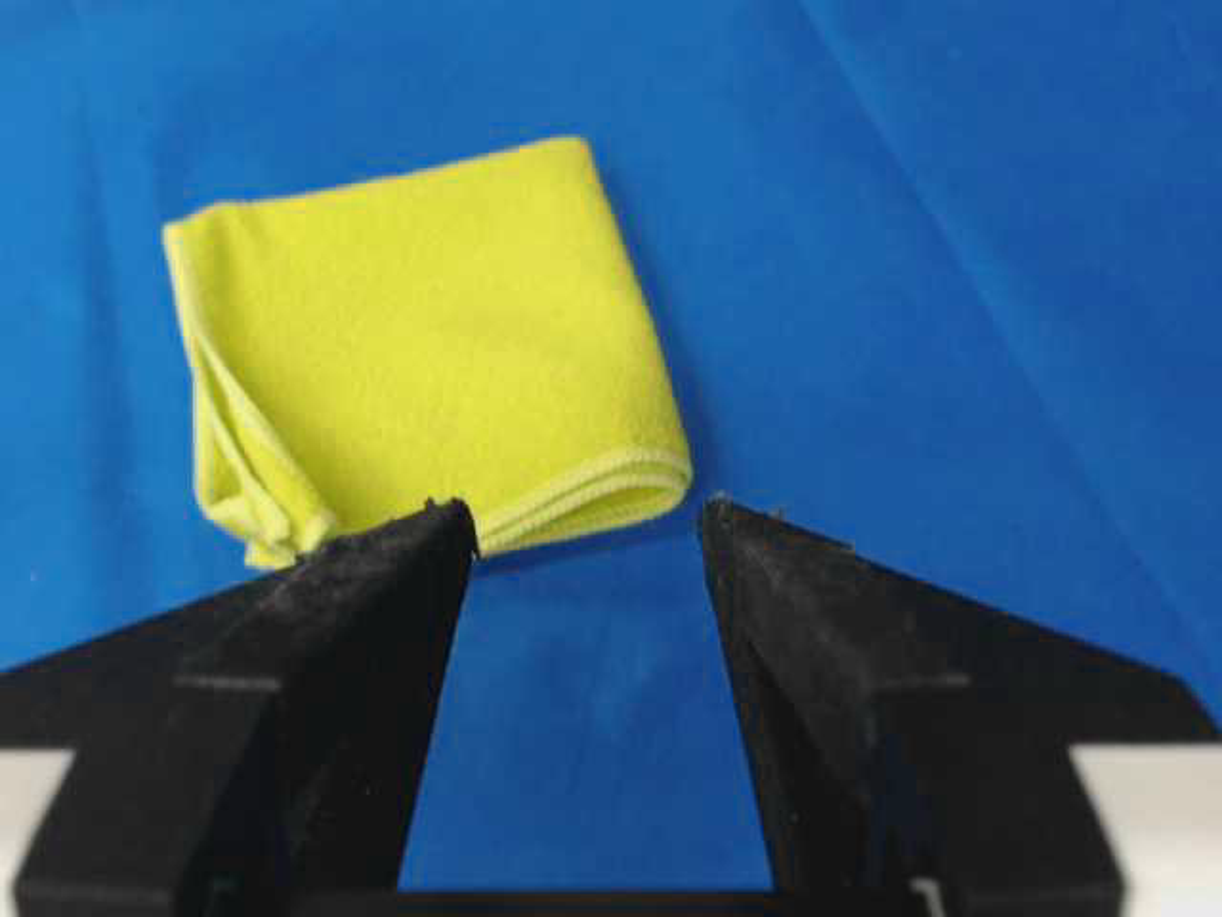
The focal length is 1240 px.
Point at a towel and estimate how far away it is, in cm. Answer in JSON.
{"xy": [421, 335], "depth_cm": 37.6}
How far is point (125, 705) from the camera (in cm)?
8.3
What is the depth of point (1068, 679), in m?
0.09
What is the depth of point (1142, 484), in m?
0.34
